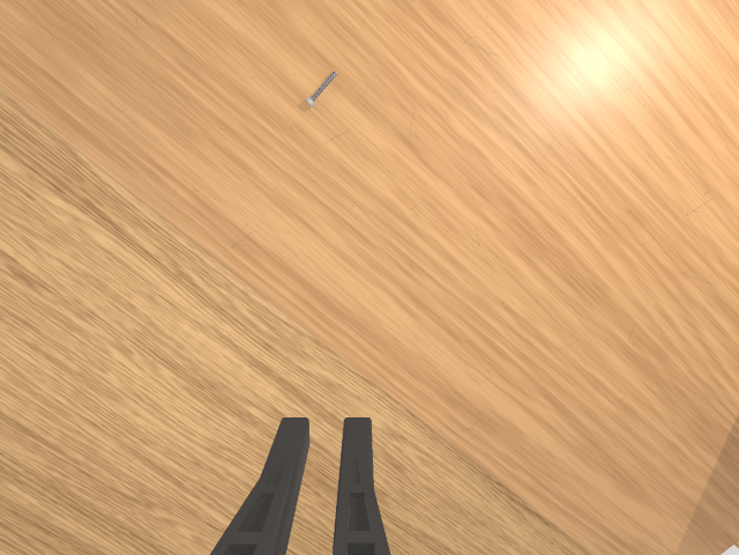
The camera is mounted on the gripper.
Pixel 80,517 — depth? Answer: ~136.9 centimetres
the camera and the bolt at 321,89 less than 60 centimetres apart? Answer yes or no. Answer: yes
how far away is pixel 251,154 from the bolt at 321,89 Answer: ~7.6 centimetres
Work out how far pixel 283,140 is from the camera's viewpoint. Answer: ~27.0 centimetres
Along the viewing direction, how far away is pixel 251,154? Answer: ~27.1 centimetres
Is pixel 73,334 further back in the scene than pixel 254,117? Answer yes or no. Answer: yes
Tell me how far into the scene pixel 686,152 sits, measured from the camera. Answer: ~27.9 centimetres
